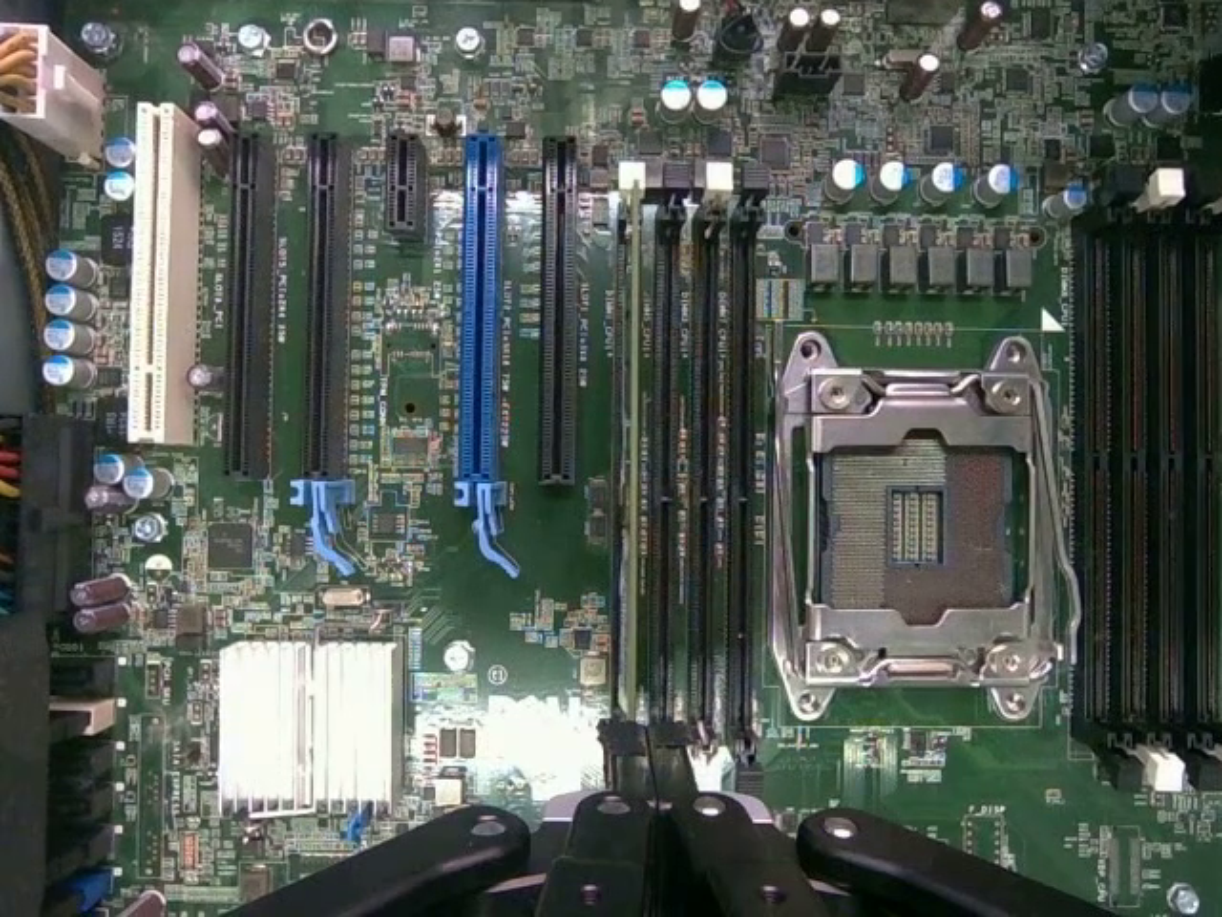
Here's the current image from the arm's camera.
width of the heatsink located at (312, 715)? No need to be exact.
0.04 meters
